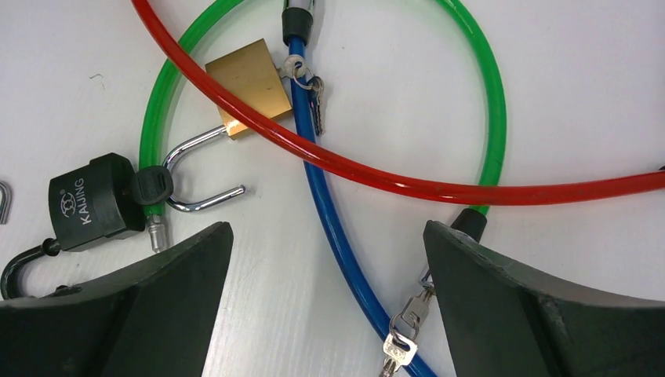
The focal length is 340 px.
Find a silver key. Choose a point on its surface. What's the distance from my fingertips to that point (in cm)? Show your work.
Where the fingertips would meet: pixel (327, 228), depth ≈ 15.0 cm
Silver key: pixel (400, 355), depth ≈ 19.9 cm
Forward = object depth - fingertip depth = 19.9 - 15.0 = 4.9 cm
Right of the fingertips ≈ 4.3 cm
Down from the fingertips ≈ 8.1 cm
Straight-line distance = √(forward² + right² + down²) = √(4.9² + 4.3² + 8.1²) = 10.4 cm
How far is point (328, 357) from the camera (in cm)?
21.3
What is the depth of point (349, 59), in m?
0.271
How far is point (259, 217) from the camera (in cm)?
23.9
